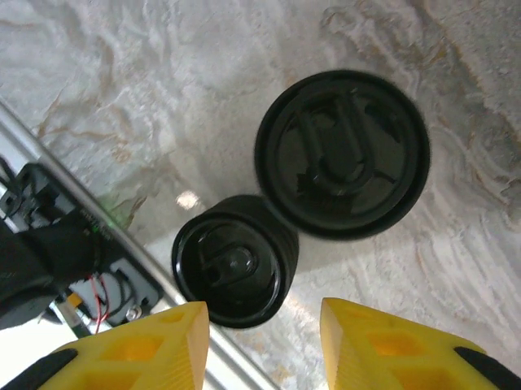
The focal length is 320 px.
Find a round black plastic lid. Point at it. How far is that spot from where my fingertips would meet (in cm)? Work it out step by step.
Where the fingertips would meet: at (265, 315), depth ~ 9.3 cm
Round black plastic lid: at (343, 150), depth ~ 15.5 cm
Forward = object depth - fingertip depth = 15.5 - 9.3 = 6.2 cm
Right of the fingertips ~ 3.9 cm
Down from the fingertips ~ -5.7 cm
Distance = sqrt(forward**2 + right**2 + down**2) = sqrt(6.2**2 + 3.9**2 + (-5.7)**2) = 9.3 cm
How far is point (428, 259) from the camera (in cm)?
26.8
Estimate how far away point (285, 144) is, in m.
0.163
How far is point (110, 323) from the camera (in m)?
0.329
